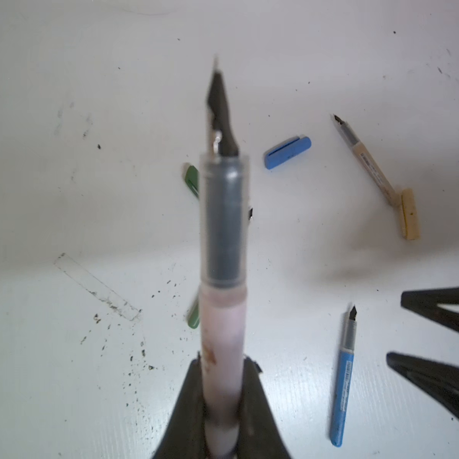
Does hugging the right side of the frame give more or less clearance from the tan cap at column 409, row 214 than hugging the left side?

less

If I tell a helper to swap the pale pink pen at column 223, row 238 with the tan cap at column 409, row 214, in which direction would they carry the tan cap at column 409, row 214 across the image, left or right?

left

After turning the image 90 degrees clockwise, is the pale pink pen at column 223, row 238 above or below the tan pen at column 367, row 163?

above

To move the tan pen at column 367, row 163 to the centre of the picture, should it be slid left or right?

left

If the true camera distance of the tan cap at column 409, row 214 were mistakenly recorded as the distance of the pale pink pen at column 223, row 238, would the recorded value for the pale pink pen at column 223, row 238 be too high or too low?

too high

